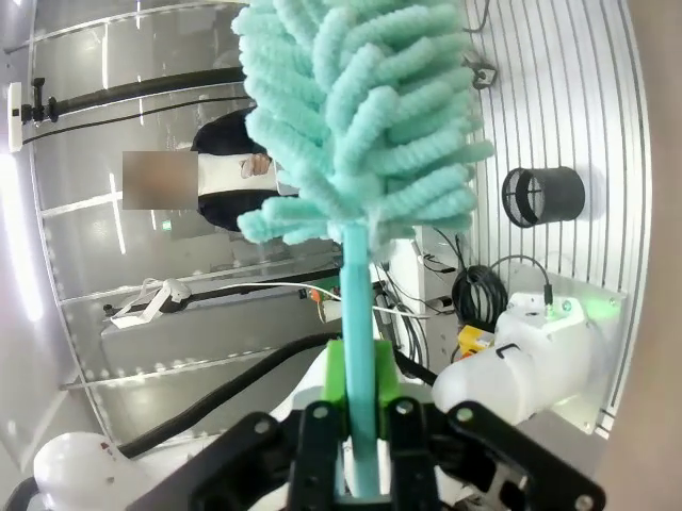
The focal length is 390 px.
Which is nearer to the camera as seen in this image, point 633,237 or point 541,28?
point 633,237

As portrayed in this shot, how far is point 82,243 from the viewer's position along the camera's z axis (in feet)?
6.487

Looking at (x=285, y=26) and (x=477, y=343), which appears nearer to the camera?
(x=285, y=26)

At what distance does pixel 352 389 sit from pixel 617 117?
0.478 metres

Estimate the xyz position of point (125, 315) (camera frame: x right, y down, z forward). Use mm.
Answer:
(-688, 168, 1060)

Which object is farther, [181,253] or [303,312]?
[303,312]

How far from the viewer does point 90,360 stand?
212.5 cm

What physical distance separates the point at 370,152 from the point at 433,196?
0.024 meters

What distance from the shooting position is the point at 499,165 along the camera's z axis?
60.9cm

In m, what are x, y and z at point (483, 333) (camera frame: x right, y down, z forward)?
(0.246, 0.129, 0.653)

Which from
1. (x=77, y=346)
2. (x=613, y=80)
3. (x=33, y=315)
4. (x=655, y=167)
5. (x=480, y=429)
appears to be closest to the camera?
(x=480, y=429)

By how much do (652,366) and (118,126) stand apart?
2485 mm

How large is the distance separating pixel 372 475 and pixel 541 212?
44.9 centimetres

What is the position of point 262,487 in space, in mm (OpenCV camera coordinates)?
(-23, 63, 93)

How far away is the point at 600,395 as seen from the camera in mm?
447

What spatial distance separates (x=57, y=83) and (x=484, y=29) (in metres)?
2.407

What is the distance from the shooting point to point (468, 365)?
43.8cm

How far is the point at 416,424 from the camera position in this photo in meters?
0.095

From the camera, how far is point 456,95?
0.112 metres

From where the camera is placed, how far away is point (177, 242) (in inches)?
85.14

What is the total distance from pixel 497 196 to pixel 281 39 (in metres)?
0.588

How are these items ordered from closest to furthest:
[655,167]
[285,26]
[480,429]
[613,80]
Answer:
[480,429] < [285,26] < [655,167] < [613,80]

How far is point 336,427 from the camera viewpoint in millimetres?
96
